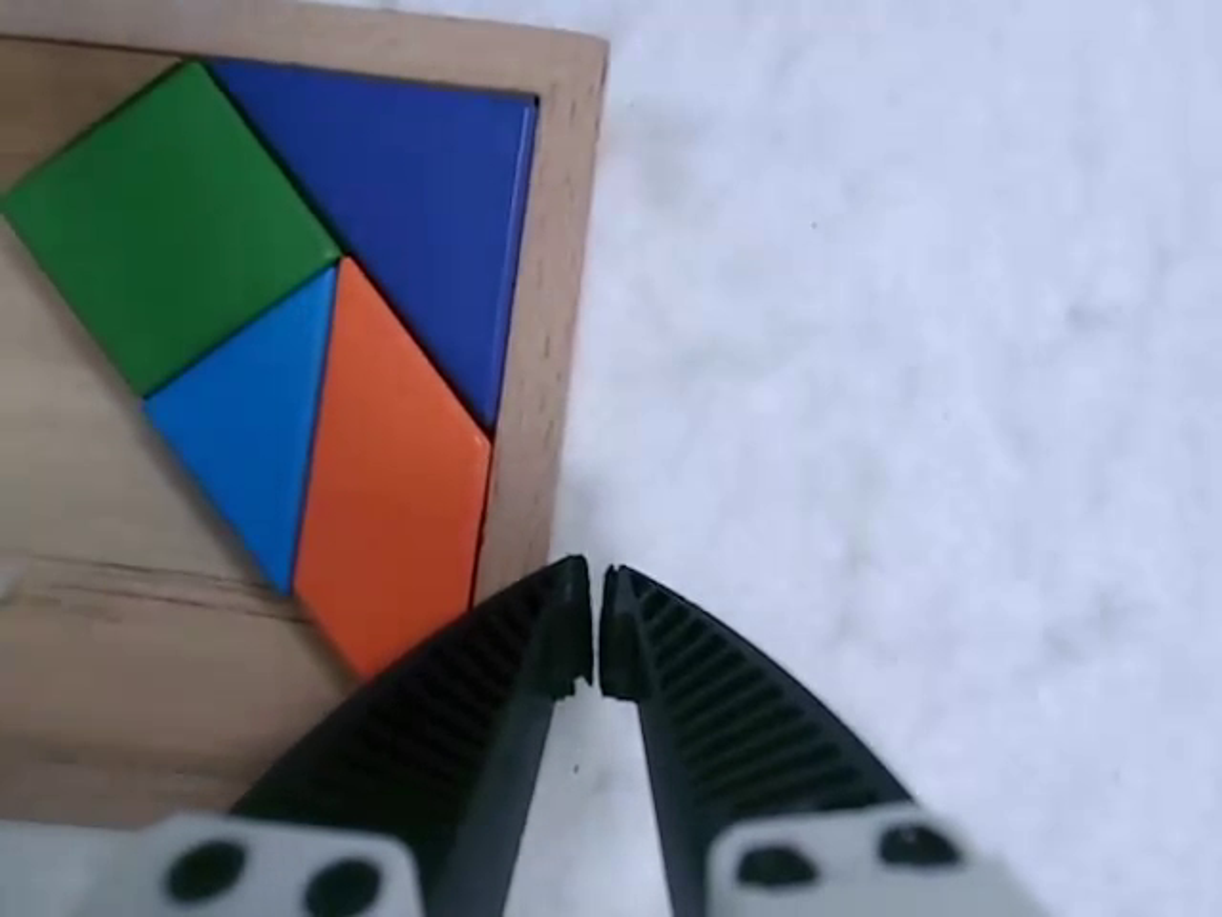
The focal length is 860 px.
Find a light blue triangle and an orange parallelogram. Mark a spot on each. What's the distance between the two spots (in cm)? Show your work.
Light blue triangle: at (239, 430), depth: about 13.1 cm
Orange parallelogram: at (392, 499), depth: about 13.1 cm
Difference in the image plane: about 2.5 cm
Depth difference = 13.1 - 13.1 = 0.0 cm
Distance = sqrt(difference in the image plane^2 + depth difference^2) = sqrt(2.5^2 + 0.0^2) = 2.5 cm
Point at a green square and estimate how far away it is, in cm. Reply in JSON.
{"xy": [163, 220], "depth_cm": 13.2}
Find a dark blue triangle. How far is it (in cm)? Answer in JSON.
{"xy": [411, 209], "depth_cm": 13.3}
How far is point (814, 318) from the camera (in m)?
0.14
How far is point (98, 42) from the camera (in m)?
0.14
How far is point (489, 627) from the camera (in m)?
0.11
